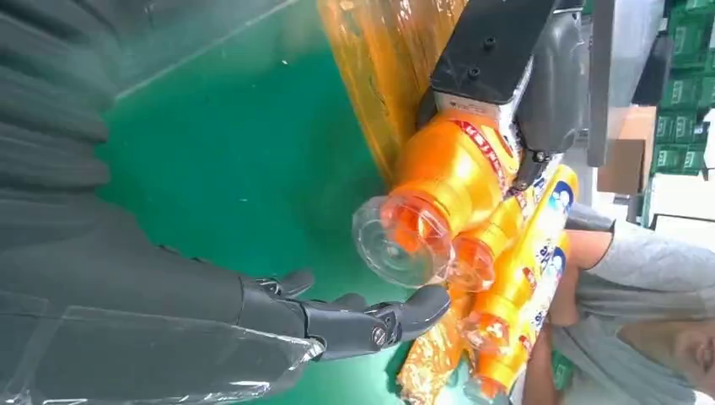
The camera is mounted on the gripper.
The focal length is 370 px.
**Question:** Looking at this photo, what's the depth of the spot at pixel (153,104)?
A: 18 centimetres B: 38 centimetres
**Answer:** A

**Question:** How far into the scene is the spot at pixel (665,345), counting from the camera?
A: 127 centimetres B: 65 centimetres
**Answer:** B

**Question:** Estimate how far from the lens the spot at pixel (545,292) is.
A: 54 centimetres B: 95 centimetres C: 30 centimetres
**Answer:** A

